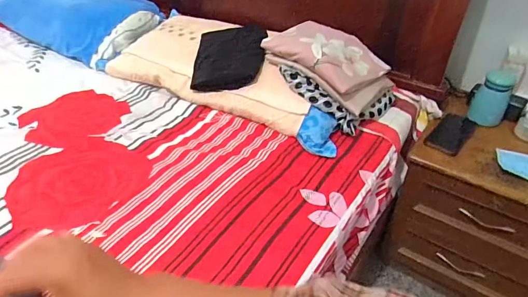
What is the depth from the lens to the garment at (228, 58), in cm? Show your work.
Edge pixels: (195, 58), (264, 58)
True size across the line of sight: about 18.5 cm
Size in the image = 264 - 195 = 69 px
Focal length: about 360 px
Distance = focal length * true size / size in the image = 360 * 18.5 / 69 = 96.5 cm
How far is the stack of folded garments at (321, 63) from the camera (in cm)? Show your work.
Edge pixels: (272, 32), (378, 98)
True size across the line of sight: about 30.2 cm
Size in the image = sqrt((378 - 272)^2 + (98 - 32)^2) = 125 px
Distance = focal length * true size / size in the image = 360 * 30.2 / 125 = 87.0 cm
